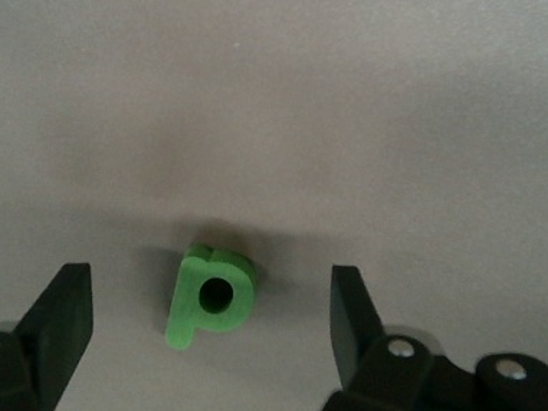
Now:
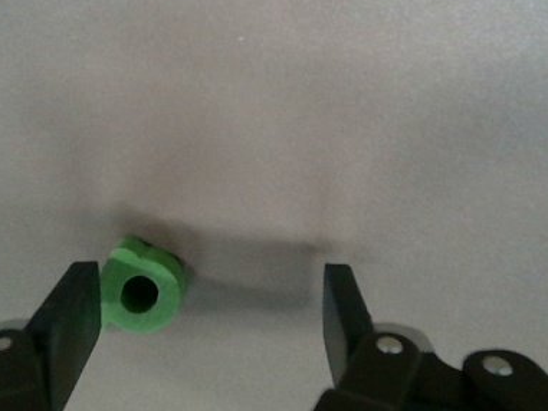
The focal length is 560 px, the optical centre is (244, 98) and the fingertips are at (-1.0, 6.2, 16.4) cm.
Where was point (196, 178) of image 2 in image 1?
[200, 176]
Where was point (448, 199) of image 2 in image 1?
[436, 187]
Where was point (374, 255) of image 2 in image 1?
[368, 242]
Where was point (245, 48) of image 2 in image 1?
[240, 53]
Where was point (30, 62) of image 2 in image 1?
[44, 74]
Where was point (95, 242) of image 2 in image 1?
[107, 240]
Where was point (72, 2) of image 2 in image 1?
[80, 17]
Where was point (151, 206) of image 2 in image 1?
[160, 204]
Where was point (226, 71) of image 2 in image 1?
[224, 75]
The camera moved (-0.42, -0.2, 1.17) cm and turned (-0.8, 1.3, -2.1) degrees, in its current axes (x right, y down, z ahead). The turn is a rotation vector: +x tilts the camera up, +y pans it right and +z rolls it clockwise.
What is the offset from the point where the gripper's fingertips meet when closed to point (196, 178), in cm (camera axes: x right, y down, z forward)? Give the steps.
In image 1: (200, 176)
Lens distortion: small
With the camera's turn undone = (200, 176) rotated by (0.8, -1.3, 2.1) degrees = (185, 166)
Shift in y = 166 − 178 = -12 px
Pixels from centre = 166 − 98 = 68 px
Depth = (focal length × move down − pixels from centre × move ahead) / shift = (560 × (-0.2) − 68 × 1.17) / (-12) = (-112 − 79.56) / (-12) = -191.56 / (-12) = 16.0 cm
Right of the camera = (x − centre x) × depth / focal length = (196 − 244) × 16.0 / 560 = -1.4 cm
Down from the camera = (y − centre y) × depth / focal length = (178 − 98) × 16.0 / 560 = 2.3 cm
From the fingertips = (right, down, depth) − fingertips = (-1.4, 2.3, 16.0) − (-1.0, 6.2, 16.4) = (-0.4, -3.9, -0.4) cm
If I closed now, would that point be between the fingertips? no
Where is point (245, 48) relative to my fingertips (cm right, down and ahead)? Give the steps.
In image 1: (240, 53)
Lens distortion: small, but the point shifts too little to triangulate reliably
Estimated depth ≈ 14.9 cm
Right of the camera = (x − centre x) × depth / focal length = (245 − 244) × 14.9 / 560 = 0.0 cm
Down from the camera = (y − centre y) × depth / focal length = (48 − 98) × 14.9 / 560 = -1.3 cm
From the fingertips = (right, down, depth) − fingertips = (0.0, -1.3, 14.9) − (-1.0, 6.2, 16.4) = (1.0, -7.5, -1.5) cm
If I closed now, would that point be between the fingertips? no
